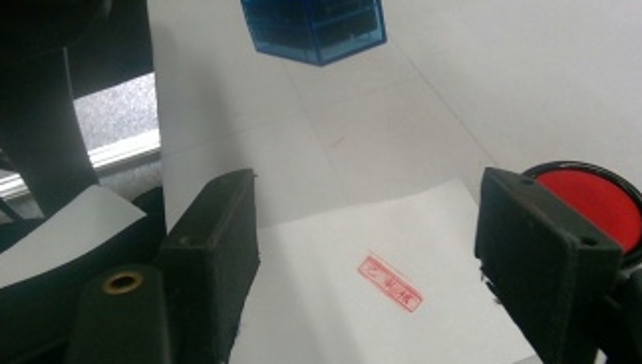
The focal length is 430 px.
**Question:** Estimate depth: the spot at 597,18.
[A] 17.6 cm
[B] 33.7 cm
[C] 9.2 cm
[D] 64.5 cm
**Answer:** B

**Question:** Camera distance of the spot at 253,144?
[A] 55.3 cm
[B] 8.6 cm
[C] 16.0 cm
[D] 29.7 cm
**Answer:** D

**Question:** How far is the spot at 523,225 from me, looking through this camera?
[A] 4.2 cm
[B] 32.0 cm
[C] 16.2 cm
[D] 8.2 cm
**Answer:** D

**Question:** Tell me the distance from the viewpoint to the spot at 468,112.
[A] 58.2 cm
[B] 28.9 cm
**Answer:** B

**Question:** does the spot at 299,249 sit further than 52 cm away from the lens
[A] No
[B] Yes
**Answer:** A

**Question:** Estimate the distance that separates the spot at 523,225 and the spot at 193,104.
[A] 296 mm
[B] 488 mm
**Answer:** A

